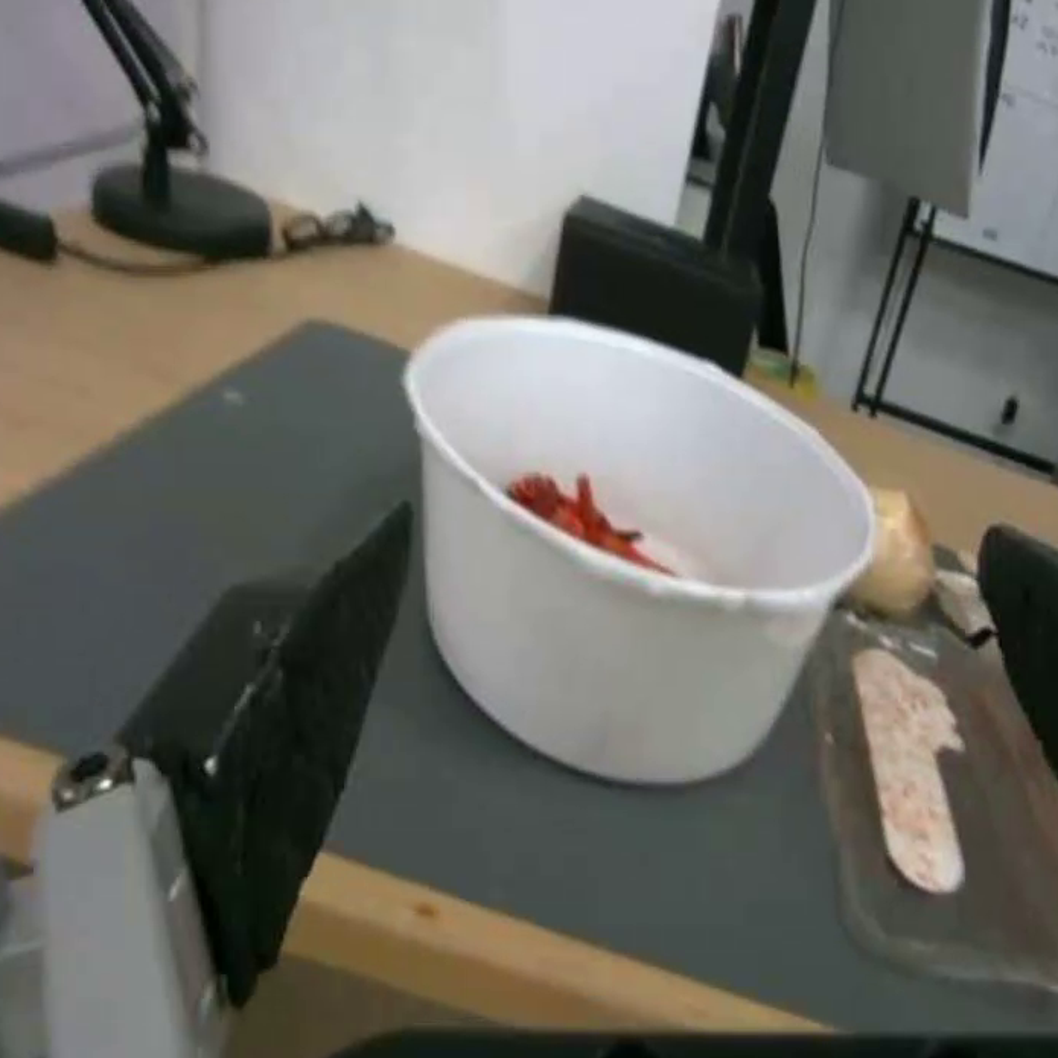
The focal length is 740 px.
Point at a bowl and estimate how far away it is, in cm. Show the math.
Position in the image: (638, 675)
Edges: (421, 438), (803, 661)
Span in pixels = sqrt((803 - 421)**2 + (661 - 438)**2) = 442 px
Physical span ~ 17.7 cm
Depth = focal length * physical span / span in pixels = 740 * 17.7 / 442 = 29.6 cm
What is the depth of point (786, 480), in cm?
41.4
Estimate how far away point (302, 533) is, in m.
0.392
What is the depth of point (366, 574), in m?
0.109
